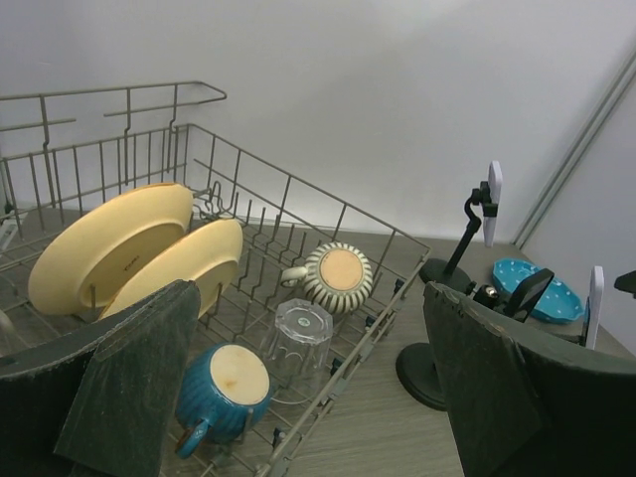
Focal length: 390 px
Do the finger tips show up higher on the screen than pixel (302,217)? No.
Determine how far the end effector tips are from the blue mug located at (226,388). My estimate: 23.2cm.
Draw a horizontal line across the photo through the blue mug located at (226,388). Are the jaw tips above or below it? The jaw tips appear above the blue mug located at (226,388) in the photo.
